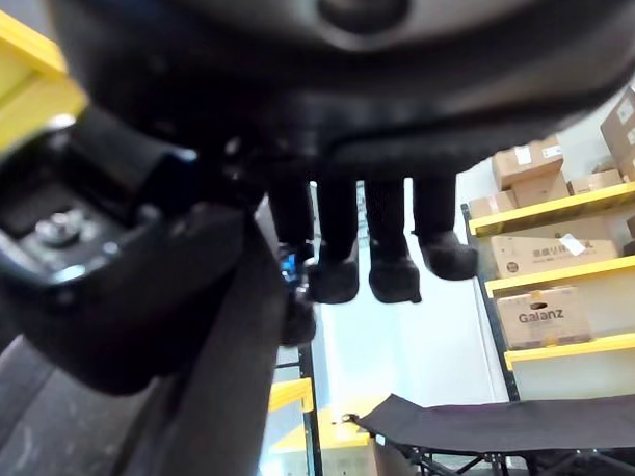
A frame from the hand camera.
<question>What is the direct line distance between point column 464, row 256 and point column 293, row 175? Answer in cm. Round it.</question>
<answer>8 cm</answer>
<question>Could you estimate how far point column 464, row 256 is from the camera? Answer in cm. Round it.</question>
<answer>12 cm</answer>
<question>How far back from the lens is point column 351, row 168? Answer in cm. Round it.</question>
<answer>7 cm</answer>
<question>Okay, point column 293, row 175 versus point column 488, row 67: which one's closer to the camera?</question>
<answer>point column 488, row 67</answer>
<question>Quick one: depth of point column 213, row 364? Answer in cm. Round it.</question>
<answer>7 cm</answer>
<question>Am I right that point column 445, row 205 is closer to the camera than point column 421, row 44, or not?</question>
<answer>no</answer>
